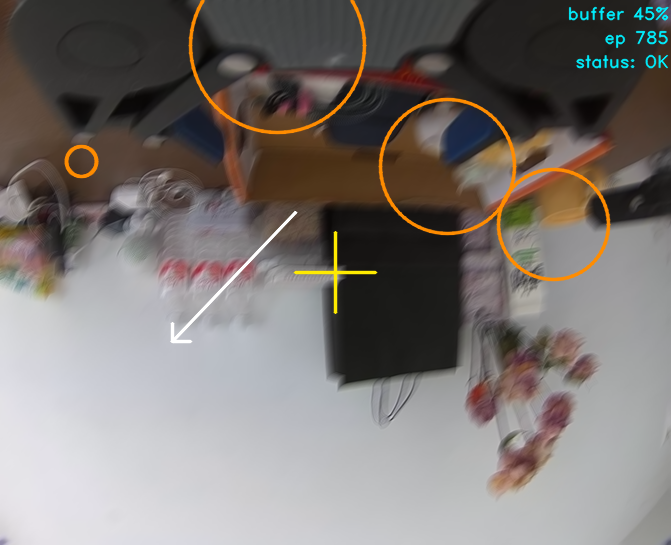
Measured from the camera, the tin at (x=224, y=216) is 0.516 metres away.
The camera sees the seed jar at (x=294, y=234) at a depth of 0.554 metres.
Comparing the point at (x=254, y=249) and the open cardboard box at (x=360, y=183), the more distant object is the point at (x=254, y=249).
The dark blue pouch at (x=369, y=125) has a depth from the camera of 0.278 metres.
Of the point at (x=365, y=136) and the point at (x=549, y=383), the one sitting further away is the point at (x=549, y=383).
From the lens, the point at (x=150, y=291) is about 0.599 metres away.
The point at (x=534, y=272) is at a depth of 0.589 metres.
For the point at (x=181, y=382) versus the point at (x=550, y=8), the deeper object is the point at (x=181, y=382).
